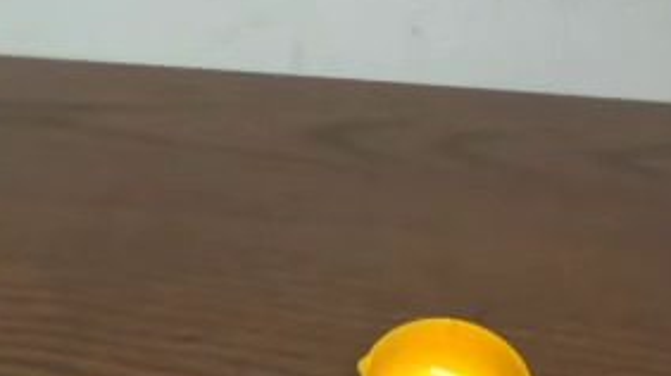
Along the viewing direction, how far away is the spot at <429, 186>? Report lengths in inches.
Roughly 18.9 inches from the viewpoint.

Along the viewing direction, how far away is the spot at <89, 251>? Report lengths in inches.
Roughly 15.9 inches from the viewpoint.

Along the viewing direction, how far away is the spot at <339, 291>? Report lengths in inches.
Roughly 15.2 inches from the viewpoint.

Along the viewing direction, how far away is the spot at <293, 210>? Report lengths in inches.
Roughly 17.7 inches from the viewpoint.

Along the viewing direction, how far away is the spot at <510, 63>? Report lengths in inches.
Roughly 23.5 inches from the viewpoint.

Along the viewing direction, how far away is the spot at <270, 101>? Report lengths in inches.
Roughly 22.5 inches from the viewpoint.

